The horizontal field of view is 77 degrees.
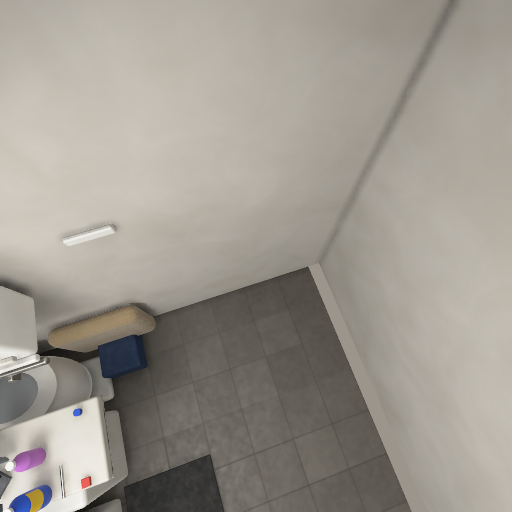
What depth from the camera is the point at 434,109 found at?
3.506 ft

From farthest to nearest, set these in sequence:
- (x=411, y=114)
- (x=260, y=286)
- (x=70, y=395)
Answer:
1. (x=260, y=286)
2. (x=70, y=395)
3. (x=411, y=114)

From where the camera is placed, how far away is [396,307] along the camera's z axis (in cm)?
172.6

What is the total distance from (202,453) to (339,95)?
2399 millimetres

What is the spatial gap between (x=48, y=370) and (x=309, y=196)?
1935 millimetres

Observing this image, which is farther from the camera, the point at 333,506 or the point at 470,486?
the point at 333,506

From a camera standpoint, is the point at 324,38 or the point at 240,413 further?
the point at 240,413

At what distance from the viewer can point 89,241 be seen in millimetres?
1371

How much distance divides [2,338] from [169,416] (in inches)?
56.89

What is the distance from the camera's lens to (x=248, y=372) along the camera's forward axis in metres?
2.499

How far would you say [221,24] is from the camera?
74.7 centimetres

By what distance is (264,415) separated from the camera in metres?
2.388

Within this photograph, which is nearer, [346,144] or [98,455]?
[346,144]

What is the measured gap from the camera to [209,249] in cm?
183.8

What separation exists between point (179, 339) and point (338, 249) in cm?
143.9

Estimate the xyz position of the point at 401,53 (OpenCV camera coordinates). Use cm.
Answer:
(45.4, -63.1, 100.0)

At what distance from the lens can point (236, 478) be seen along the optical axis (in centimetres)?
224.3

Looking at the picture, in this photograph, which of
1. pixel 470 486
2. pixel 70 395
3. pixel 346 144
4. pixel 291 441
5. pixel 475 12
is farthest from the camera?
pixel 291 441

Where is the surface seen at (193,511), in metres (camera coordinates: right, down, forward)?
(-0.421, 1.720, 2.159)

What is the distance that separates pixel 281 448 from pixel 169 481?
2.649 feet

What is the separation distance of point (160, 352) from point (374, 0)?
8.154ft

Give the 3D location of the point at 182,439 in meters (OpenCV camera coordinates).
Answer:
(-0.534, 1.334, 2.332)

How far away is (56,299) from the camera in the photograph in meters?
1.775
